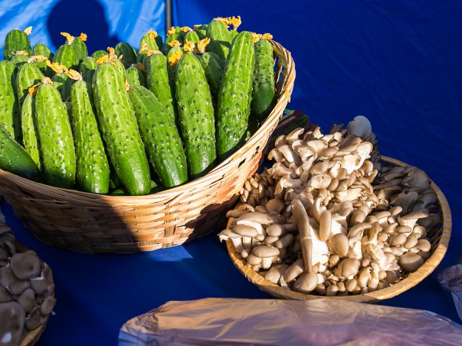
Question: Work out how far the surface at (83, 262) is from the camera's viewpoint. In centimetres, please.
Answer: 54.0

Question: Please report the distance between the lens and the pile of mushrooms at (333, 215). In centimetres, please.
Answer: 46.9

Question: I'd like the distance from the camera to the pile of cucumbers at (115, 106). In centimetres, please.
Answer: 53.8

Question: From the camera's point of view, which is nearer: the surface at (15, 265) or the cucumber at (120, 128)?
Answer: surface at (15, 265)

